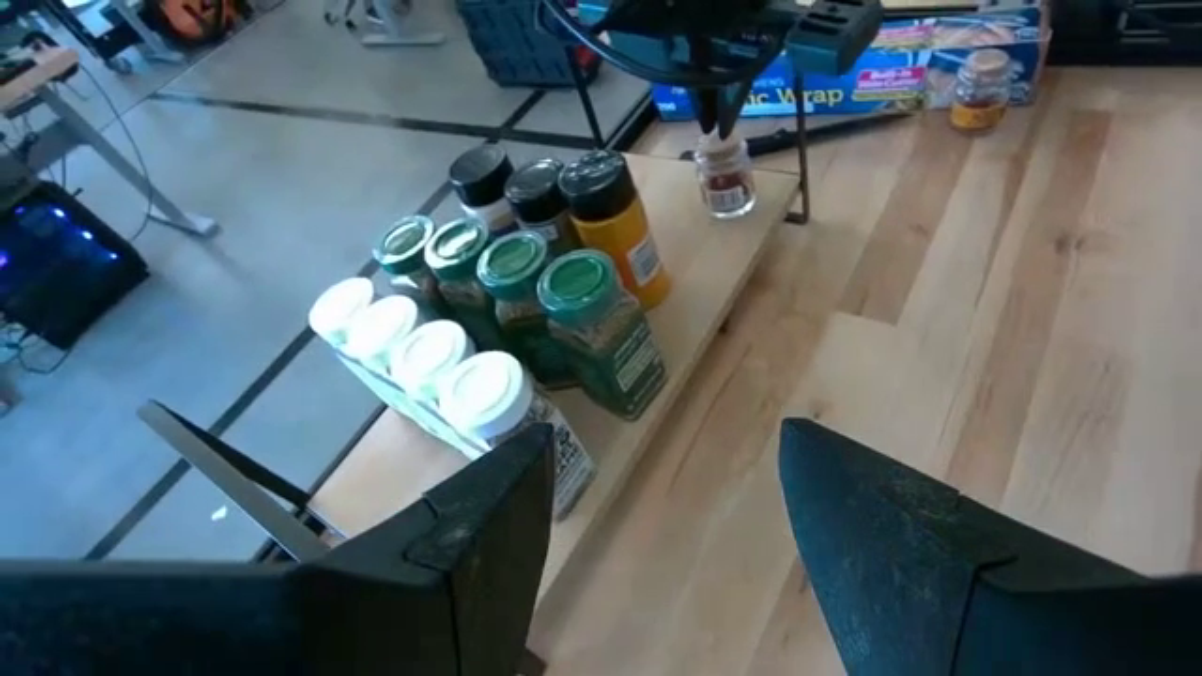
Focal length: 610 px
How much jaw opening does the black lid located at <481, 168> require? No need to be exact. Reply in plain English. Probably around 0.04 m.
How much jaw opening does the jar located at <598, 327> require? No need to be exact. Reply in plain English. Probably around 0.05 m.
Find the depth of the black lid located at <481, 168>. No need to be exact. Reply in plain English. 0.42 m.
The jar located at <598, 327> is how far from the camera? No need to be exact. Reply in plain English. Estimated at 0.33 m.
